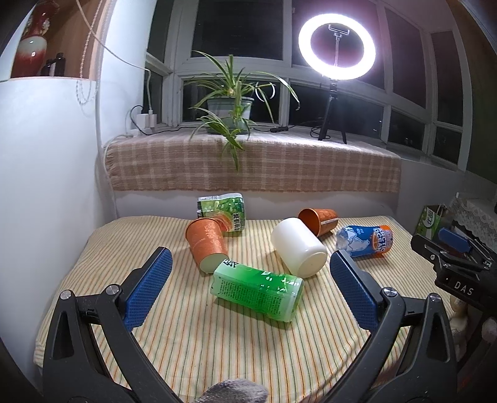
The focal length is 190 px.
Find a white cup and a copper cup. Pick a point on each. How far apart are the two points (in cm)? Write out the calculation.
White cup: pixel (303, 252), depth ≈ 27.3 cm
Copper cup: pixel (202, 234), depth ≈ 30.7 cm
Gap across the image ≈ 16.0 cm
Depth gap = 30.7 − 27.3 = 3.4 cm
Distance = √(gap across the image² + depth gap²) = √(16.0² + 3.4²) = 16.4 cm
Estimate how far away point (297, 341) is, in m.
0.188
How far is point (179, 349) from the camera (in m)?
0.166
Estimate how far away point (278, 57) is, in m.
0.958
